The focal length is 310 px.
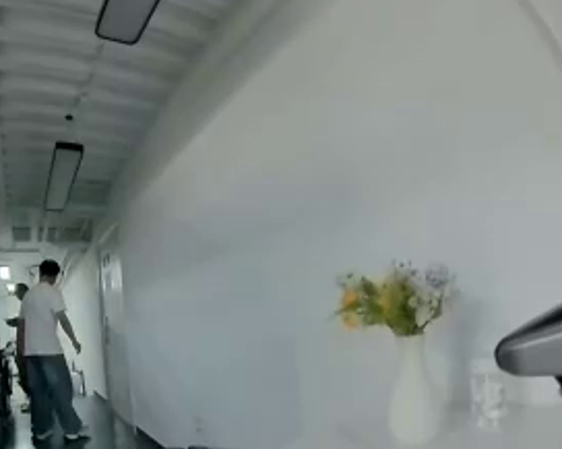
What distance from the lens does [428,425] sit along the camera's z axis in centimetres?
49.2

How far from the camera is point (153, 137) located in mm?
2252

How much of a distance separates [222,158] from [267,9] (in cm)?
73.3

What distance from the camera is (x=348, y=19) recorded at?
1072 mm

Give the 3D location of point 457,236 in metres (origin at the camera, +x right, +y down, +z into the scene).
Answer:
(0.441, 0.017, 0.779)

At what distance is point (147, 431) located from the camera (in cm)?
197.8

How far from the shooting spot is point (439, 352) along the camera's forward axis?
0.76m

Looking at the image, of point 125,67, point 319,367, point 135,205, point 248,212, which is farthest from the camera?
point 135,205

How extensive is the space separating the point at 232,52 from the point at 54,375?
2.67 metres

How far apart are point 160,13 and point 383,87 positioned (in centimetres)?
125.0

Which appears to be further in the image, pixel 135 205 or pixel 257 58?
pixel 135 205

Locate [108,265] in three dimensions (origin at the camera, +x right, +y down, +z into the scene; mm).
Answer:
(-1792, 387, 2918)

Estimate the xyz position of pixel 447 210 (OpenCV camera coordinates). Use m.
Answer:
(0.423, -0.047, 0.805)

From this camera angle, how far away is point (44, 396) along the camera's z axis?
1857mm

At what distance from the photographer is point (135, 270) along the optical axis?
7.670ft

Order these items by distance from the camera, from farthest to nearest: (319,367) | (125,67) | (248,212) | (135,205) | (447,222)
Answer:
(135,205), (125,67), (248,212), (319,367), (447,222)

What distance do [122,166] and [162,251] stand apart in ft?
4.32

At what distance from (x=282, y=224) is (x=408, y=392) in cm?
80.1

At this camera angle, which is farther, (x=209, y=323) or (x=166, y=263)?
(x=166, y=263)

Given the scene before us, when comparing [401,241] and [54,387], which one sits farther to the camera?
[54,387]

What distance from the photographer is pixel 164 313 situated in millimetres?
1903

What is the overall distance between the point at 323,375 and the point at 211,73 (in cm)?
160.1

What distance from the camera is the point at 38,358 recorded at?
1917mm
